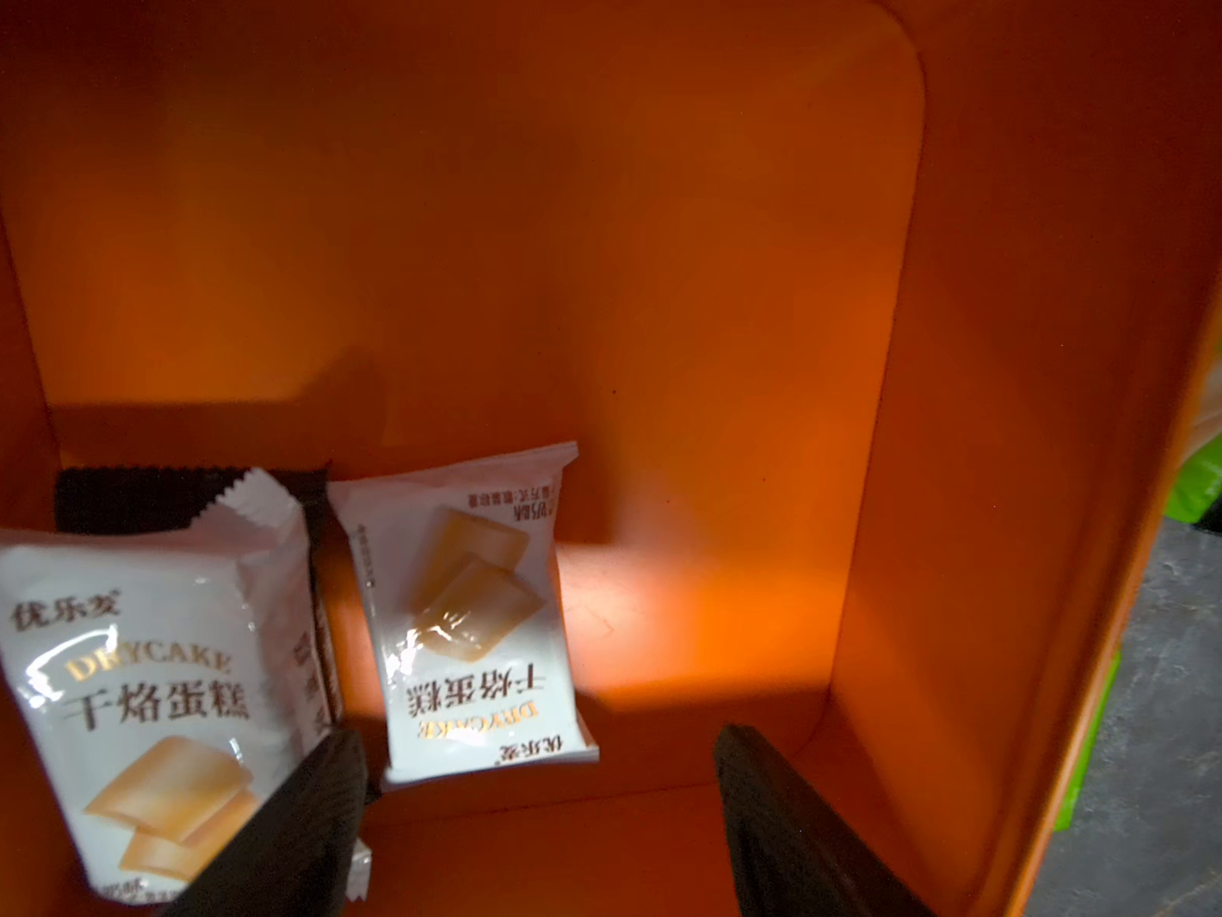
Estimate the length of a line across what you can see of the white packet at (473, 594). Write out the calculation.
Physical size ≈ 6.7 cm
Endpoints: (452, 465), (502, 764)
Size in the image = √((502 - 452)² + (764 - 465)²) = 303 px
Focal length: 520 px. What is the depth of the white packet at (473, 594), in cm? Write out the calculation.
Distance from the camera = focal length · physical size / size in the image = 520 · 6.7 / 303 = 11.5 cm
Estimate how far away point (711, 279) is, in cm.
11.6
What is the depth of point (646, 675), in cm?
14.1
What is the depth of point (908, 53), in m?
0.110
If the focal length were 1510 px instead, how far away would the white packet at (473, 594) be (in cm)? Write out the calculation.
Distance from the camera = focal length · physical size / size in the image = 1510 · 6.7 / 303 = 33.4 cm
